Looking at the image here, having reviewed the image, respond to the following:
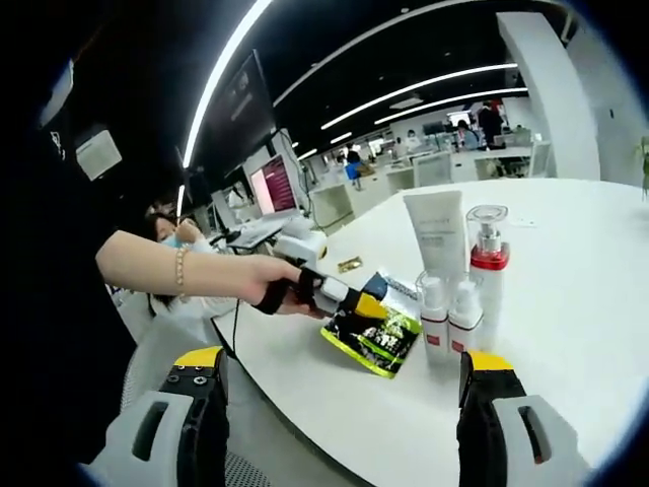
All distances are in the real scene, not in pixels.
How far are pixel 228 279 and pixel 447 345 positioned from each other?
0.878 feet

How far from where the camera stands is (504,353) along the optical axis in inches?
6.86

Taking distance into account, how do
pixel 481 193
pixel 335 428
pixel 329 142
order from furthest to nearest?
pixel 329 142 > pixel 481 193 > pixel 335 428

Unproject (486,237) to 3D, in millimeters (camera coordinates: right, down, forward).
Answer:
(131, -13, 155)

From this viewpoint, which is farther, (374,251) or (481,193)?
(481,193)

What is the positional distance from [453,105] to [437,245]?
5.929m

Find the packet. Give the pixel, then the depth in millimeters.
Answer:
[377, 335], 271 millimeters

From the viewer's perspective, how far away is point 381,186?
2.742 metres

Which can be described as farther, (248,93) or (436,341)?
(248,93)

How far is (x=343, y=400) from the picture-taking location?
0.214 metres

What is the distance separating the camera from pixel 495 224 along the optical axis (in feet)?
0.480

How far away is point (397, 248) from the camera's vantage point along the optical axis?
0.546m

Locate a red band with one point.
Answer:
(488, 265)

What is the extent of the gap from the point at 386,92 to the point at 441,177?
3739mm

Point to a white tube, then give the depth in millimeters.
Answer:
(438, 235), 191 millimeters

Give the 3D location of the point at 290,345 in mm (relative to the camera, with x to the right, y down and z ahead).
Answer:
(-82, 163, 345)

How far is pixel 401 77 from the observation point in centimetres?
322.3

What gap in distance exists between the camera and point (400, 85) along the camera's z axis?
3.590 meters

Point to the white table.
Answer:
(568, 264)

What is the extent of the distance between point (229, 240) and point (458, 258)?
0.966m

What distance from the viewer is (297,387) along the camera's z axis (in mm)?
253
